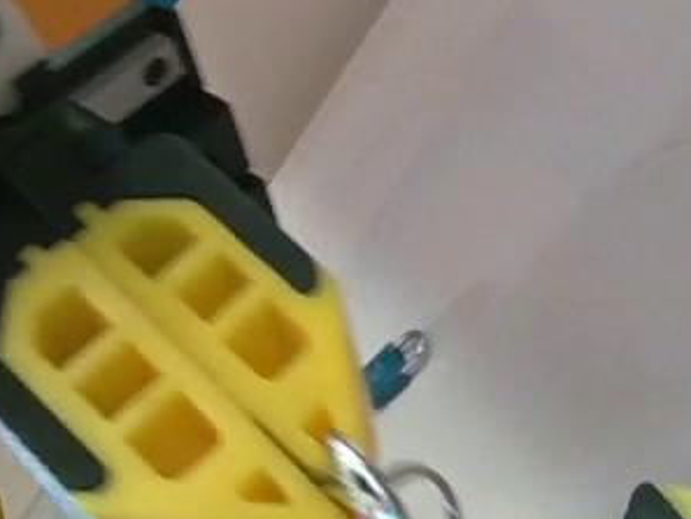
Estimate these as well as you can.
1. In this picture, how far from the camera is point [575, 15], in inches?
about 18.9 inches
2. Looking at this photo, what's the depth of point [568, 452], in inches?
about 13.6 inches
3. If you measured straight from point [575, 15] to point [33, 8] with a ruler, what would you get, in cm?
about 40.2 centimeters
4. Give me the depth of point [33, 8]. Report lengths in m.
about 0.662 meters
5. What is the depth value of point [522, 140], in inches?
about 18.3 inches
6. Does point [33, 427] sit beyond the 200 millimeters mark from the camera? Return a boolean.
false
